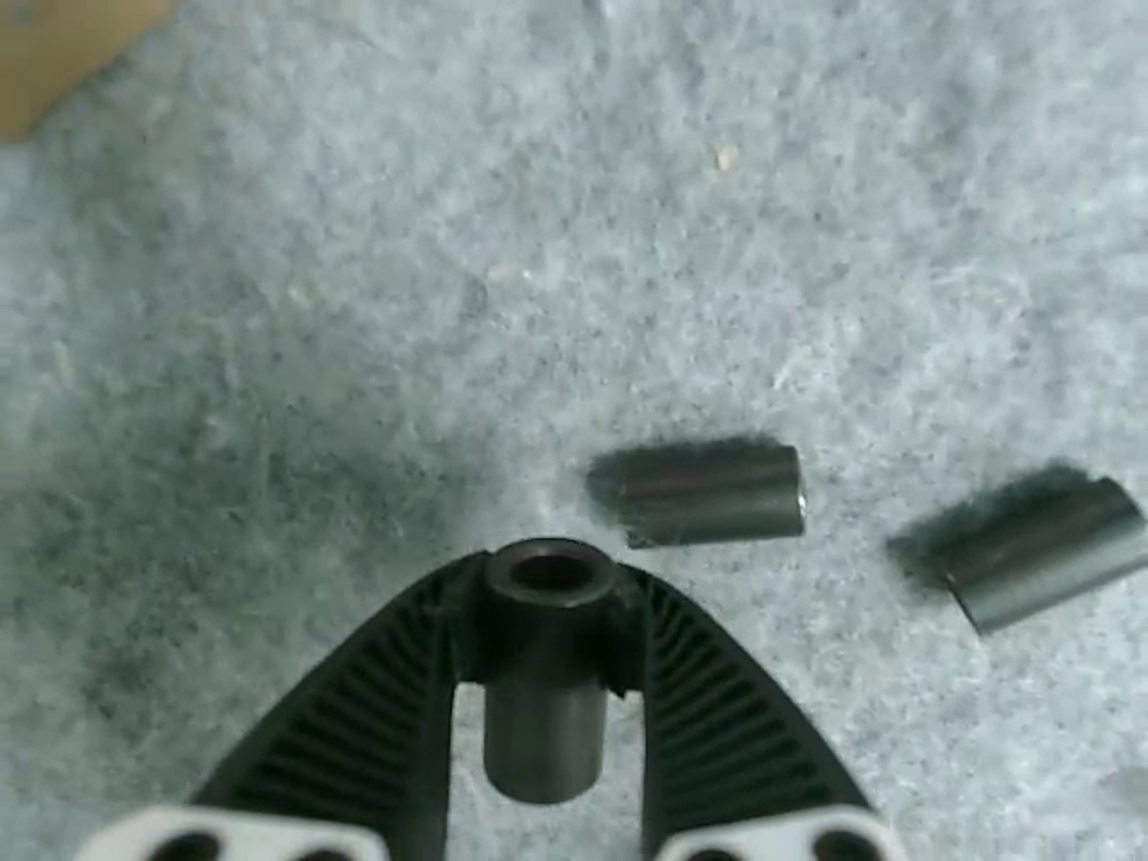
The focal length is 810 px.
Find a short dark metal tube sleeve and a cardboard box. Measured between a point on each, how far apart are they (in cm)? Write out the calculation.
Short dark metal tube sleeve: at (524, 709), depth ≈ 11.1 cm
Cardboard box: at (54, 40), depth ≈ 14.3 cm
Difference across the image ≈ 13.8 cm
Depth difference = 14.3 - 11.1 = 3.2 cm
Straight-line distance = √(difference across the image² + depth difference²) = √(13.8² + 3.2²) = 14.2 cm
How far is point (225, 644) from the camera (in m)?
0.186
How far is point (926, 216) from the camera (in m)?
0.145
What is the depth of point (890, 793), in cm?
17.1
